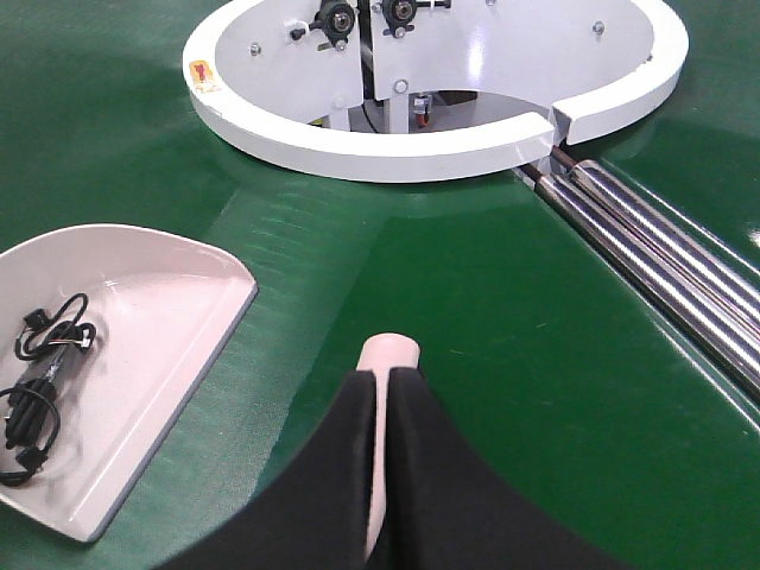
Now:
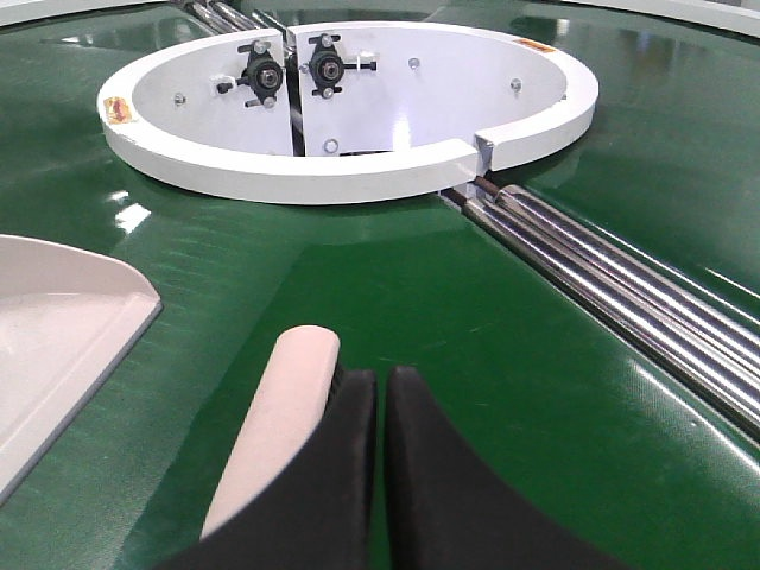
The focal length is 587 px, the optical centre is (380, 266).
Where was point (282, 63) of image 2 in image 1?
[354, 4]
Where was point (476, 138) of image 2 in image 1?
[554, 110]
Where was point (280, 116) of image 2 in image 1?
[351, 59]
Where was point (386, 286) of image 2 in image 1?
[459, 275]
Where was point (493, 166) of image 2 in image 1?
[569, 140]
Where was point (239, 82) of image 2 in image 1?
[311, 27]
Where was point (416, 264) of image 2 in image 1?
[488, 250]
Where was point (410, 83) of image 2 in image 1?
[485, 21]
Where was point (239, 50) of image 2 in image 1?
out of view
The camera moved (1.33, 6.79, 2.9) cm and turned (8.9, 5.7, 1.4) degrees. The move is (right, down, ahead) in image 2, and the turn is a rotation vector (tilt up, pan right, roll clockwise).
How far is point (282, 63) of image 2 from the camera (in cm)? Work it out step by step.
Same point in image 1: (354, 4)
Lens distortion: small
With the camera's turn undone = (354, 4) rotated by (-8.9, -5.7, -1.4) degrees = (293, 107)
Parallax in y = 107 - 63 = 44 px
Pixels from centre = 107 - 266 = -159 px
Depth = (focal length * move down - pixels from centre * move ahead) / parallax = (587 * 6.79 - (-159) * 2.9) / 44 = (3985.73 - (-461.1)) / 44 = 4446.83 / 44 = 101.1 cm
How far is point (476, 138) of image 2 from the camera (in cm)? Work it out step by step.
Same point in image 1: (554, 110)
Lens distortion: small
With the camera's turn undone = (554, 110) rotated by (-8.9, -5.7, -1.4) degrees = (485, 204)
Parallax in y = 204 - 138 = 66 px
Pixels from centre = 204 - 266 = -62 px
Depth = (focal length * move down - pixels from centre * move ahead) / parallax = (587 * 6.79 - (-62) * 2.9) / 66 = (3985.73 - (-179.8)) / 66 = 4165.53 / 66 = 63.1 cm
